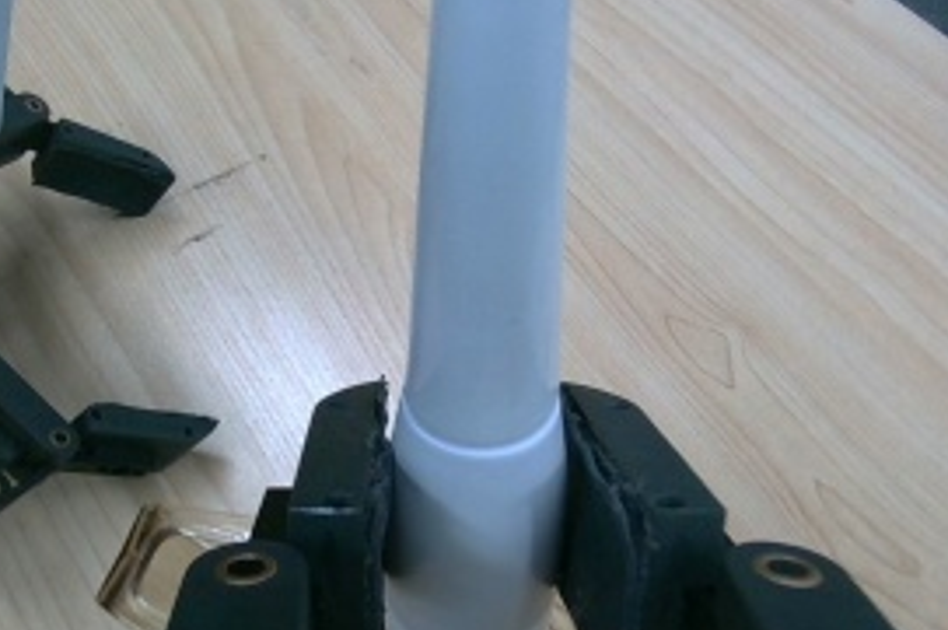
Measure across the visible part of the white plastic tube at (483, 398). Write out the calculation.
Actual span ~ 1.7 cm
Endpoints: (405, 395), (558, 401)
Apparent span = sqrt((558 - 405)**2 + (401 - 395)**2) = 153 px
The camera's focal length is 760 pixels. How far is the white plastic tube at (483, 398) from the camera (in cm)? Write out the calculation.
Distance from the camera = focal length * actual span / apparent span = 760 * 1.7 / 153 = 8.4 cm
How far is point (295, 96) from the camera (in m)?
0.29
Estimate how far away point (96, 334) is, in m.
0.25
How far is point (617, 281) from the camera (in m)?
0.26
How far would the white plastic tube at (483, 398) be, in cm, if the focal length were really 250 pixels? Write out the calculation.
Distance from the camera = focal length * actual span / apparent span = 250 * 1.7 / 153 = 2.8 cm
